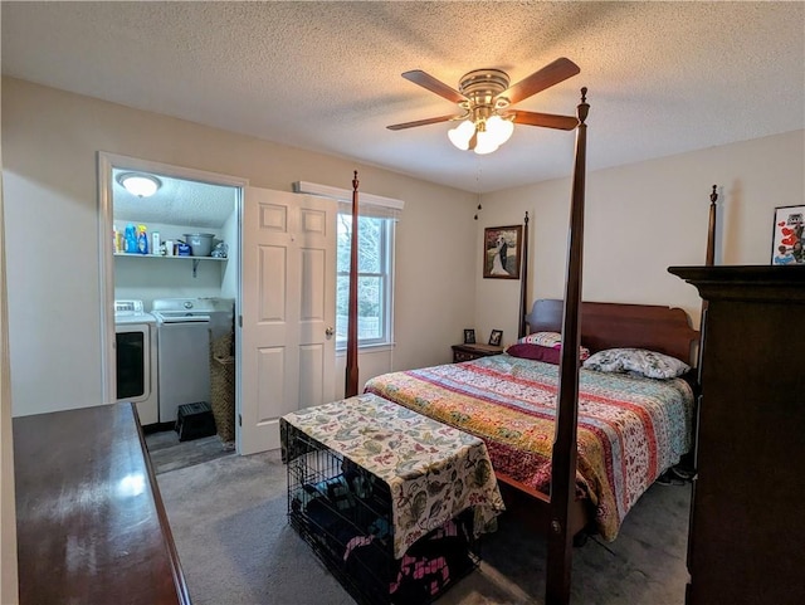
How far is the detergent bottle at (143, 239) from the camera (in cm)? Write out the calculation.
Edge pixels: (143, 224), (143, 254)
True size ≈ 27.9 cm
Size in the image = 254 - 224 = 30 px
Focal length ≈ 390 px
Depth = focal length × true size / size in the image = 390 × 27.9 / 30 = 362.7 cm
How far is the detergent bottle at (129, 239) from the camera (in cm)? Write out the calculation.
Edge pixels: (130, 223), (131, 253)
True size ≈ 28.3 cm
Size in the image = √((131 - 130)² + (253 - 223)²) = 30 px
Depth = focal length × true size / size in the image = 390 × 28.3 / 30 = 367.9 cm
